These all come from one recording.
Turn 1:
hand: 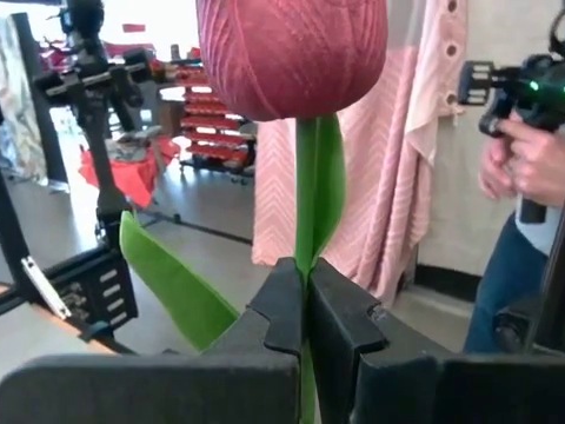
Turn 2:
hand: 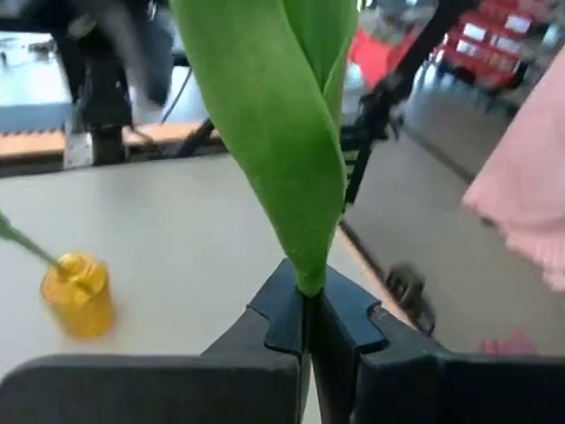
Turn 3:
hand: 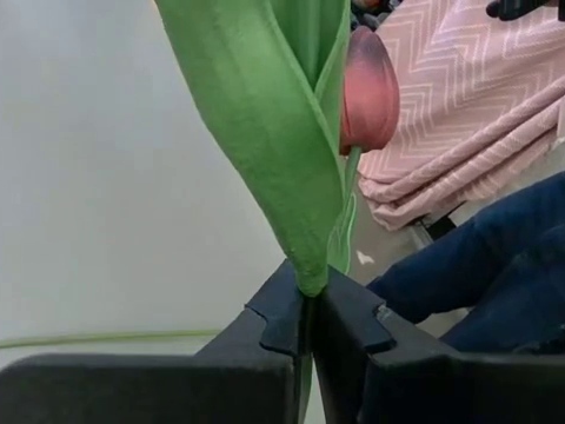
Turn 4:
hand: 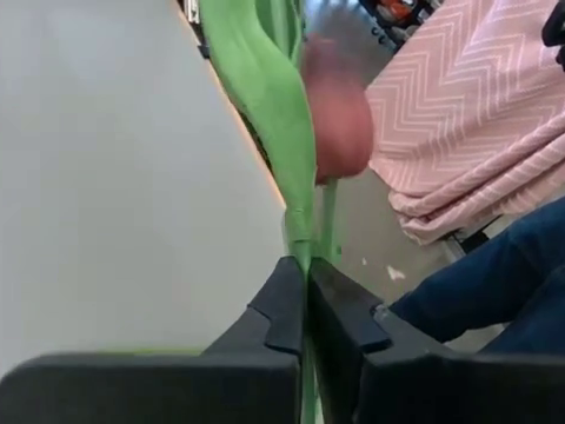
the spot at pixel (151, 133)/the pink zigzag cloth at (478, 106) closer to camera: spot at pixel (151, 133)
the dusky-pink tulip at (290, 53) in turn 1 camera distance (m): 0.08
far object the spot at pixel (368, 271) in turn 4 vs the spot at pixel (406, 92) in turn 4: spot at pixel (406, 92) in turn 4
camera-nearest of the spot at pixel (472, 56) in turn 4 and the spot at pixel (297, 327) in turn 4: spot at pixel (297, 327) in turn 4
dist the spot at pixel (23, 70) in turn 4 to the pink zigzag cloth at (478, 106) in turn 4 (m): 1.86
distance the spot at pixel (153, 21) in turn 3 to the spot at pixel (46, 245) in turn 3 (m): 0.41
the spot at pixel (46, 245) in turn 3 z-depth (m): 0.32
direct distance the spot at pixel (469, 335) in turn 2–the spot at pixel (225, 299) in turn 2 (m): 1.40
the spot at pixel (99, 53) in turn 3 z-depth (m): 0.48
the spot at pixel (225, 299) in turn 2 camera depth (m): 0.52
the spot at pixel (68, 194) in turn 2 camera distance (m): 0.64
